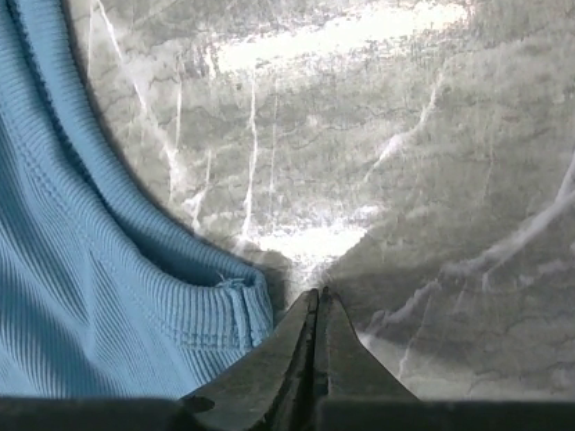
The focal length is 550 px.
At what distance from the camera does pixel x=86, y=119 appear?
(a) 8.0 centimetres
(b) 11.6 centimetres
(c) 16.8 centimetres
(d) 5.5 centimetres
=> c
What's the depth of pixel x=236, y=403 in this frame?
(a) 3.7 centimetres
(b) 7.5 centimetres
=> b
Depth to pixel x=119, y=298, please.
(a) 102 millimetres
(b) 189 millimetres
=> b
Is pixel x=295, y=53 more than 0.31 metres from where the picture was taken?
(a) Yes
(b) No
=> b
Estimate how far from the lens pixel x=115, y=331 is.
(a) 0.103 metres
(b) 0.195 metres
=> b
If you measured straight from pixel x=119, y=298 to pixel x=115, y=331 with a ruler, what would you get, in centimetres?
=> 1.4 centimetres
